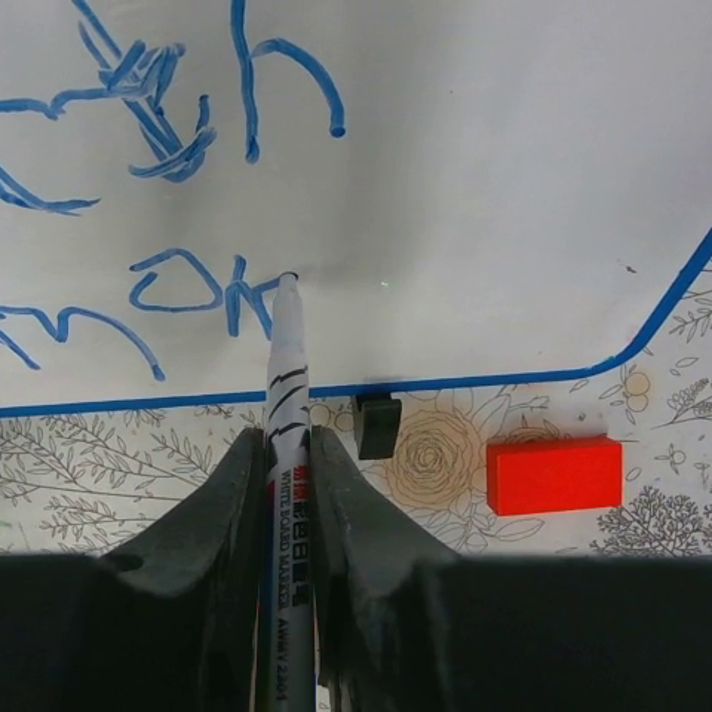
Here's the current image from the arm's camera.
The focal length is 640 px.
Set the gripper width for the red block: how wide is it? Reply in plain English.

The real width of the red block is roughly 2.7cm.

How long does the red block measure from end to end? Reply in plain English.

The estimated length of the red block is 5.2cm.

